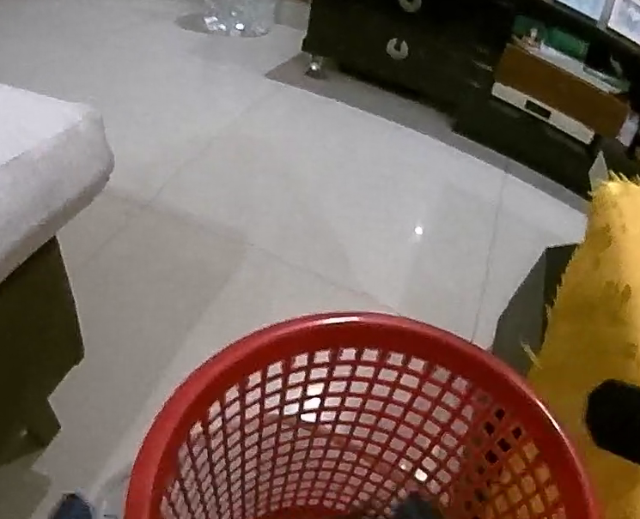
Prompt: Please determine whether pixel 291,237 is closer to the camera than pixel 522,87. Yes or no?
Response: Yes

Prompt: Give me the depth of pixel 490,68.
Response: Roughly 1.250 m from the viewpoint.

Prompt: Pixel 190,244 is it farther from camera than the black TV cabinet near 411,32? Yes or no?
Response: No

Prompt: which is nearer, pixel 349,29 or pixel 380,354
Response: The closer one is pixel 380,354.

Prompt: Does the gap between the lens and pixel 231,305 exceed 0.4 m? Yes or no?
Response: Yes

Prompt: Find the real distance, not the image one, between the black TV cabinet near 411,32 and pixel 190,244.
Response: Around 0.829 m, point to point.

